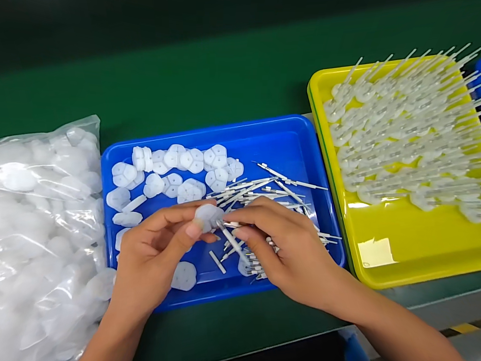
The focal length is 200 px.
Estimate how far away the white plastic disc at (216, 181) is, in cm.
32.0
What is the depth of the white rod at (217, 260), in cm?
30.6
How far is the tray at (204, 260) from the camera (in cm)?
31.4
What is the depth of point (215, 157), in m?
0.32
